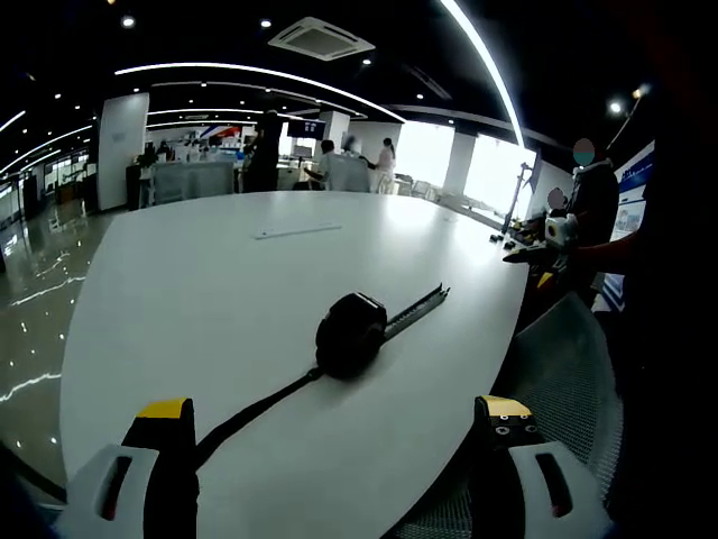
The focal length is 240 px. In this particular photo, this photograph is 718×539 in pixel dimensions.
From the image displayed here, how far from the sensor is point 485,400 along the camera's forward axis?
9.0 cm

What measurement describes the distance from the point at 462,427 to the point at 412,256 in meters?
0.482

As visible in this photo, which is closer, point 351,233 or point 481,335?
point 481,335

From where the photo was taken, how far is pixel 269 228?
0.635 meters

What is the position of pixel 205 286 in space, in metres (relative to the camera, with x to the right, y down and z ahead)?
(-0.238, 0.004, 0.357)

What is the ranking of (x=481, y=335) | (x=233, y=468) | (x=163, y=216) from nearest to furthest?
(x=233, y=468) → (x=481, y=335) → (x=163, y=216)

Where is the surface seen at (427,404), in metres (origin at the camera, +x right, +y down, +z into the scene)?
(0.096, 0.140, 0.240)

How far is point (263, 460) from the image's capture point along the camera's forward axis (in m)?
0.159

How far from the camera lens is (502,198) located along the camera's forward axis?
14.049 ft

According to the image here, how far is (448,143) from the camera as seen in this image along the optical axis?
4.882 m

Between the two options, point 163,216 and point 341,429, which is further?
point 163,216

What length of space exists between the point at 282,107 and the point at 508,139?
21.010 feet

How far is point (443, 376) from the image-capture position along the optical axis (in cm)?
27.9

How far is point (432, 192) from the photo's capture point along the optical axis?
4994 mm

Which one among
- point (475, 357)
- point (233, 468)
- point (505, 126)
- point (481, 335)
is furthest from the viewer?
point (505, 126)

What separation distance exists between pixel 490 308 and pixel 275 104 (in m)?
7.647

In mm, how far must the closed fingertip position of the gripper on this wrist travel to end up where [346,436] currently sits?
120

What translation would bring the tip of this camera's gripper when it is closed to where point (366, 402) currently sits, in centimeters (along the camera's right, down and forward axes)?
(1.9, 6.9, 12.0)

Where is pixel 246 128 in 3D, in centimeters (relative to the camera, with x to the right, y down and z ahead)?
(-297.6, -468.5, 555.5)

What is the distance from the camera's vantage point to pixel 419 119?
17.094 ft

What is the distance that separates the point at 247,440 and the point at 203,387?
0.079m

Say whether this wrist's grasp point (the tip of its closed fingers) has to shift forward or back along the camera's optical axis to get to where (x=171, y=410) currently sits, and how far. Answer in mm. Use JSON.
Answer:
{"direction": "back", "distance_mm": 43}

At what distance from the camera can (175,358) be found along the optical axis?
0.225m

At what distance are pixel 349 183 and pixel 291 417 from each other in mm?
1719

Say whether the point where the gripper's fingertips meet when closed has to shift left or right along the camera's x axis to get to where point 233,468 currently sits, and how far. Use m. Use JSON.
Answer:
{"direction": "left", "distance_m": 0.101}

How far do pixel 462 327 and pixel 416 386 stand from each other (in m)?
0.178

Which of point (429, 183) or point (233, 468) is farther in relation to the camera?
point (429, 183)
